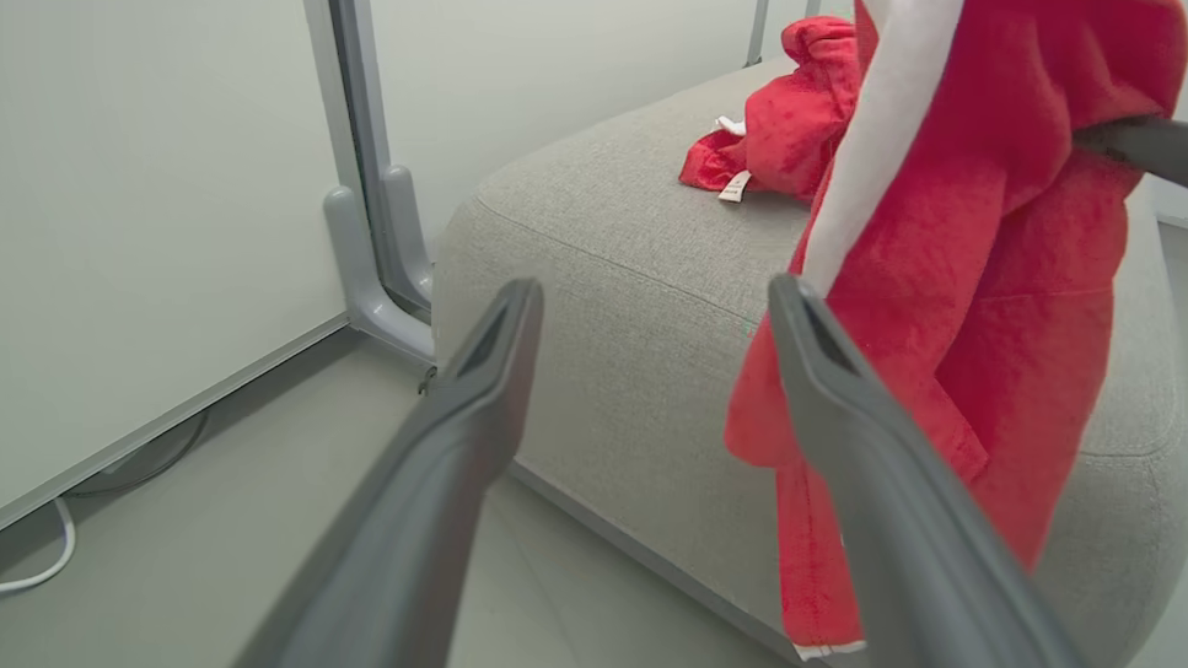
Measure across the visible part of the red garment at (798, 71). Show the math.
Real size ≈ 12.0 cm
Endpoints: (751, 173), (824, 16)
Apparent size = √((824 − 751)² + (173 − 16)²) = 173 px
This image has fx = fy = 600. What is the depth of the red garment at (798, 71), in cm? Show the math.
Depth = focal length × real size ÷ apparent size = 600 × 12.0 ÷ 173 = 41.6 cm
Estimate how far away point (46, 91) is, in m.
0.437
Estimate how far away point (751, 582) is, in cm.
41.6
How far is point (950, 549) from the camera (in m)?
0.058
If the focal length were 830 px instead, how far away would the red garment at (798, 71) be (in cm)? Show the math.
Depth = focal length × real size ÷ apparent size = 830 × 12.0 ÷ 173 = 57.6 cm
